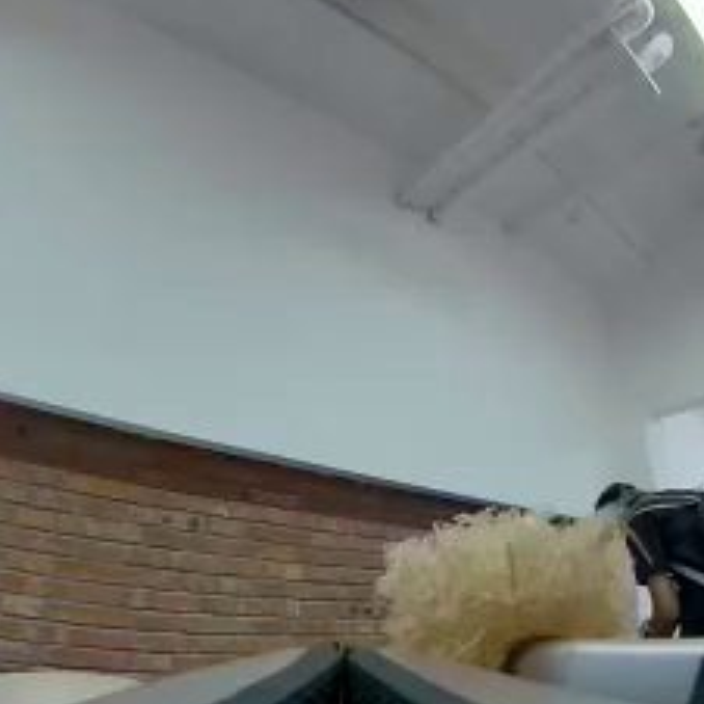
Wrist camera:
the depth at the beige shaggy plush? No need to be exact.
Approximately 10 centimetres.
